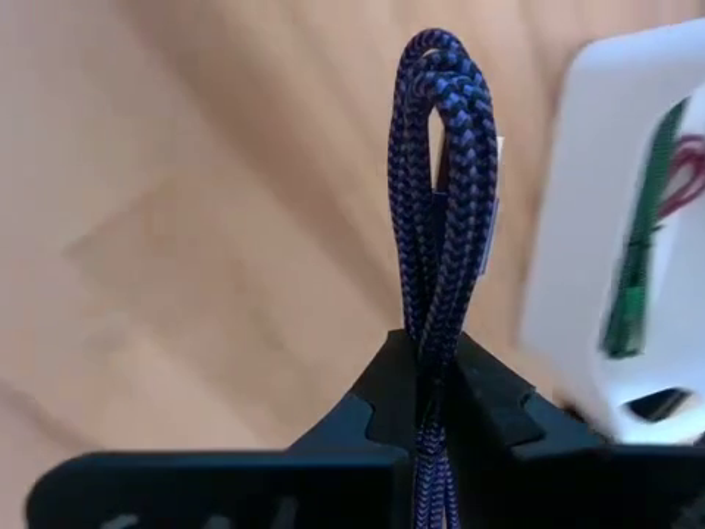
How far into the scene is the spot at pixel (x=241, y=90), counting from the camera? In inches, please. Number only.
7.0

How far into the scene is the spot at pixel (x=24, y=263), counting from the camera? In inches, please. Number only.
6.7

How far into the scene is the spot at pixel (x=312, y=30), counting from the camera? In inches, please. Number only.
7.2

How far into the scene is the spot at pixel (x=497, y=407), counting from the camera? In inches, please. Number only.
2.7

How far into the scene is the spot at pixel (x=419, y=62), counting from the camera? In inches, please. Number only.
3.2

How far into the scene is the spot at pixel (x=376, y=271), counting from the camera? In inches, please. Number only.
9.0

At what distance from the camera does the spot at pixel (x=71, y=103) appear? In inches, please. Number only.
6.3

